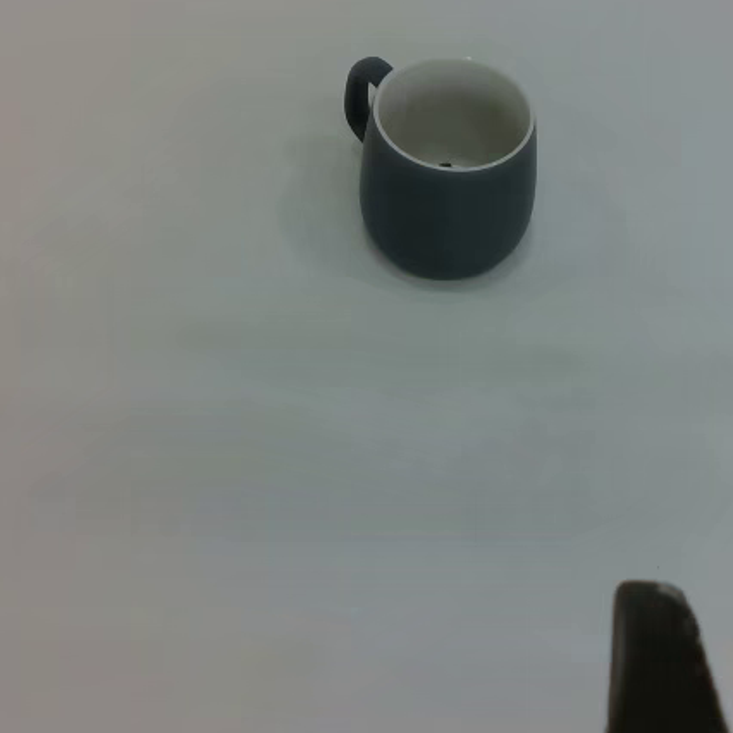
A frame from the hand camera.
Could you estimate how far the mug at <448, 135> is from the camera?
Answer:
About 0.560 meters
open gripper how much for the mug at <448, 135>?
Answer:
About 0.087 meters
